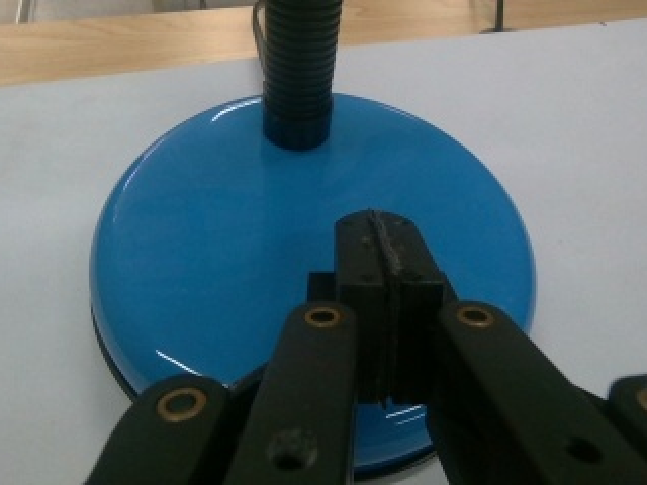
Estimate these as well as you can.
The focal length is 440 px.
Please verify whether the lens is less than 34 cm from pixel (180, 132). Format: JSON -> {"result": true}
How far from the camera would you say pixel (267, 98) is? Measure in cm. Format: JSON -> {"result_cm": 14.5}
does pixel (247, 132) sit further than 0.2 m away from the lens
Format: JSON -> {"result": false}
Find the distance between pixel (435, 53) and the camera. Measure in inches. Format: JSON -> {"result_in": 9.8}
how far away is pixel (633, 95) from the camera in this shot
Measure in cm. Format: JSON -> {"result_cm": 24.3}
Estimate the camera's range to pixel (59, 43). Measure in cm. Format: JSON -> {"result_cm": 26.1}
